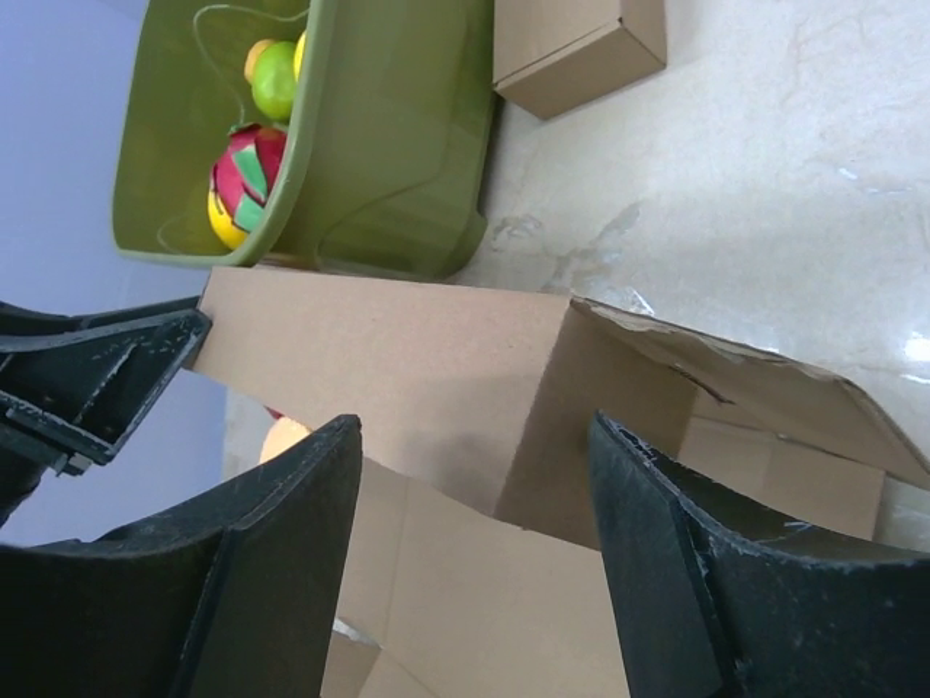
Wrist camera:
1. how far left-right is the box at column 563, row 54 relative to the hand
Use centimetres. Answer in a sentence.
In the left-right direction, the box at column 563, row 54 is displaced from the claw by 5.0 centimetres to the right.
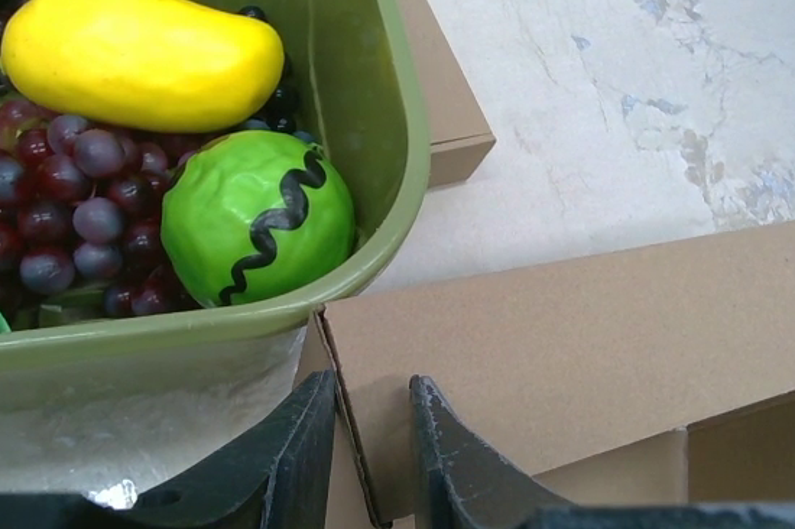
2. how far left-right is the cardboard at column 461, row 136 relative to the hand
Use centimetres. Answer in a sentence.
In the left-right direction, the cardboard at column 461, row 136 is displaced from the claw by 4.7 centimetres to the right.
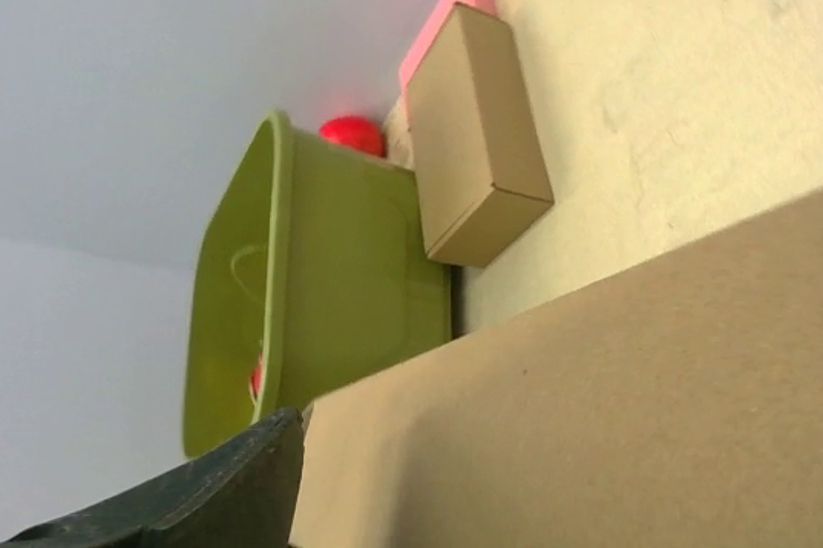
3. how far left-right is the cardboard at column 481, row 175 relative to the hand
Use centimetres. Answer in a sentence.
In the left-right direction, the cardboard at column 481, row 175 is displaced from the claw by 3.0 centimetres to the right.
